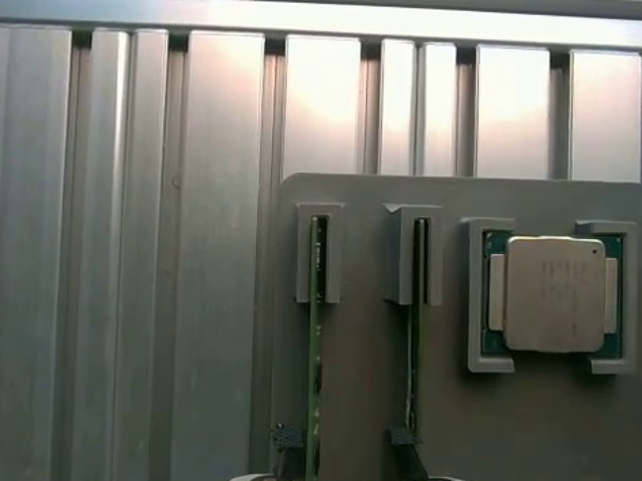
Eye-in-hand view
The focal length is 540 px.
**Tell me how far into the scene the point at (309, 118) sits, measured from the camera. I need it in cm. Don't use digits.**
Twenty-two centimetres

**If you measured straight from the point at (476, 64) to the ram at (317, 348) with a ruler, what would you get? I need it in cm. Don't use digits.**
Thirteen centimetres

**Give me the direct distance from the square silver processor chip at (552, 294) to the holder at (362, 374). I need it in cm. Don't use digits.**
Eight centimetres

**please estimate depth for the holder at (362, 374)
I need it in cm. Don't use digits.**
Twenty-one centimetres

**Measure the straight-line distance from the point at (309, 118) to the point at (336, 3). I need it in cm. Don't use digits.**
Five centimetres

